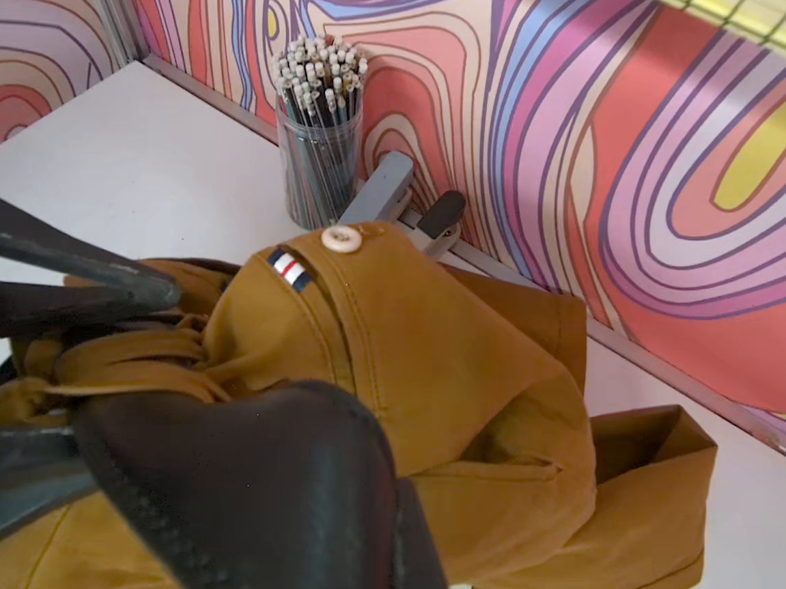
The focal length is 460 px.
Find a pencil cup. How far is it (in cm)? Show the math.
Pixel: (321, 151)
Opposite edges: (283, 169), (356, 170)
Size in the image = √((356 - 283)² + (170 - 169)²) = 73 px
Actual size ≈ 7.8 cm
Depth = focal length × actual size / size in the image = 460 × 7.8 / 73 = 49.2 cm
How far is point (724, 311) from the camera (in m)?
0.452
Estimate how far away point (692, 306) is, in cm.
46.9
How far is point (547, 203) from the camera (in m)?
0.496
